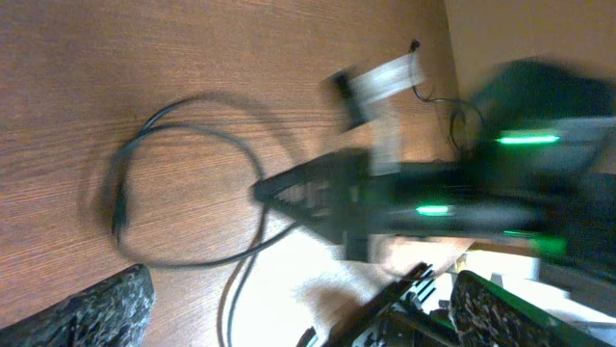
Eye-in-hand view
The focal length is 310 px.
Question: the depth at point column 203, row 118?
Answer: 0.357 meters.

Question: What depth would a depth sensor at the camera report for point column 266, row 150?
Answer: 0.414 meters.

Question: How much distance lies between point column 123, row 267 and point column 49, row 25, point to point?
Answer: 0.223 meters.

